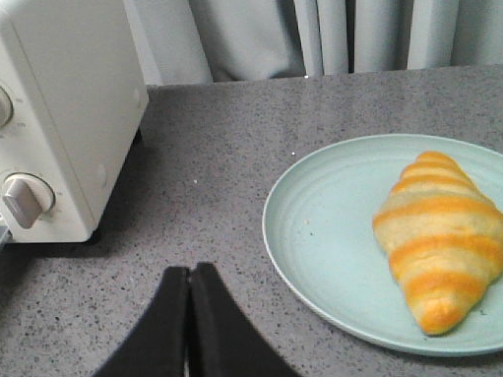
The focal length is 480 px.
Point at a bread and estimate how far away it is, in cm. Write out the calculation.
Location: (439, 240)
Edge pixels: (394, 280), (485, 196)
Span in the image = √((485 − 394)² + (280 − 196)²) = 124 px
Actual span ≈ 7.8 cm
Distance = focal length × actual span / span in the image = 480 × 7.8 / 124 = 30.2 cm
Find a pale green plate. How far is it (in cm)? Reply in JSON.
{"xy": [331, 229], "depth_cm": 36.4}
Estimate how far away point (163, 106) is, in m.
0.566
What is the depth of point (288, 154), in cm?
45.4
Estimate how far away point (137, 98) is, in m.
0.471
